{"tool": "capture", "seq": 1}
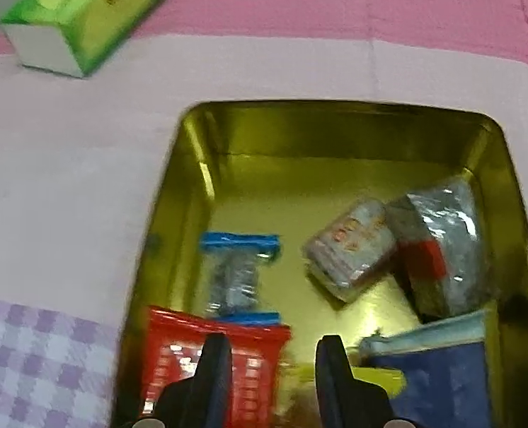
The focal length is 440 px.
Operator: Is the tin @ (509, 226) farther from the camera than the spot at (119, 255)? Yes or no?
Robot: No
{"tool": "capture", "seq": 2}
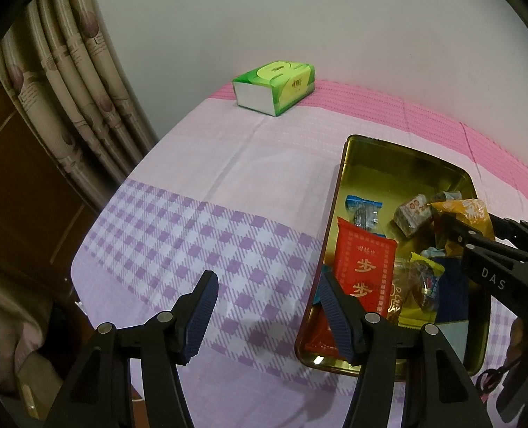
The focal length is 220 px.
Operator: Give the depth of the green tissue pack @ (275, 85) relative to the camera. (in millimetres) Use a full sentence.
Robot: The green tissue pack @ (275, 85) has a depth from the camera of 291mm.
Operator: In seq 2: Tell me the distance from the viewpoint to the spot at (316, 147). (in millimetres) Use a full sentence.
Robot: In camera coordinates, the spot at (316, 147) has a depth of 280mm.
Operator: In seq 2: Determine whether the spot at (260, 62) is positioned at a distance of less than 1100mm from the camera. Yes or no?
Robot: Yes
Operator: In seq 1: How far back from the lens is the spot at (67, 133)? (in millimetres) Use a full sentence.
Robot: From the lens, the spot at (67, 133) is about 296mm away.
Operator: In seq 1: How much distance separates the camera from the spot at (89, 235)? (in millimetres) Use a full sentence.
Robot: In camera coordinates, the spot at (89, 235) has a depth of 246mm.
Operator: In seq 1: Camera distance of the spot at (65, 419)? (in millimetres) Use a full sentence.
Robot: The scene depth at the spot at (65, 419) is 188mm.
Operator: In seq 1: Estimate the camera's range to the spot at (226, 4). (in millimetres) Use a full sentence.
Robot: The distance between the camera and the spot at (226, 4) comes out to 360mm.
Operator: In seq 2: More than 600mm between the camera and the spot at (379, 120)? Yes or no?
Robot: No
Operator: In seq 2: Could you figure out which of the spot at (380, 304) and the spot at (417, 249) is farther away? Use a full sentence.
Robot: Of the spot at (380, 304) and the spot at (417, 249), the one with the larger depth is the spot at (417, 249).
